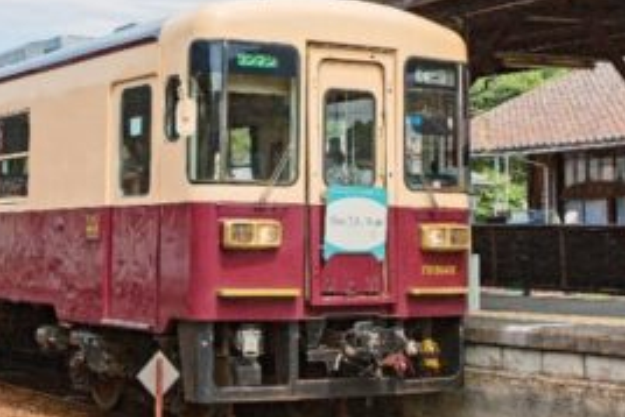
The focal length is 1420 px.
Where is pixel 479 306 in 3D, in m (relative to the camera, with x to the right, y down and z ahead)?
(1.60, 0.94, 13.79)

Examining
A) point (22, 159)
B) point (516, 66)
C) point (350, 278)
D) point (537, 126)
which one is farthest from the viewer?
point (537, 126)

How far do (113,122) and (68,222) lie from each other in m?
1.02

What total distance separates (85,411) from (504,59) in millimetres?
7734

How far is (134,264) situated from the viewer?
988 centimetres

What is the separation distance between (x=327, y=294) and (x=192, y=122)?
151 cm

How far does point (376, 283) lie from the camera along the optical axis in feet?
32.3

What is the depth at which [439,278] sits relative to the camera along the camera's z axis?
10192 mm

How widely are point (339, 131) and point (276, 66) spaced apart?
26.9 inches

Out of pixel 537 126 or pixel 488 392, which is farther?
pixel 537 126

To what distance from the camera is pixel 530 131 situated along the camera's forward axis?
29.3 metres

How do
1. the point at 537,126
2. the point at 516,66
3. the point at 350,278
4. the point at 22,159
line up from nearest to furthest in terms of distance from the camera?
1. the point at 350,278
2. the point at 22,159
3. the point at 516,66
4. the point at 537,126

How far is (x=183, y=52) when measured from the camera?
9318 millimetres

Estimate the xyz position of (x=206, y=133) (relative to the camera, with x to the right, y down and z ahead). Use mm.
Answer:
(-695, -489, 9248)

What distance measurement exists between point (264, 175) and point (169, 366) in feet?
4.65

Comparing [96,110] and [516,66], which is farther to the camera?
[516,66]

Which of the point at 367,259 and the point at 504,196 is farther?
the point at 504,196

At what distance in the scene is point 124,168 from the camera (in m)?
10.1

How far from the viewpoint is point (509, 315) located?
12.3m

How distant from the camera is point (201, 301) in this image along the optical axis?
913 cm

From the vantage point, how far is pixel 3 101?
39.4 feet

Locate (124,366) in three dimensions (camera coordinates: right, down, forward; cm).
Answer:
(-138, 116, 1049)

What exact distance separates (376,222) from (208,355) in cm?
154
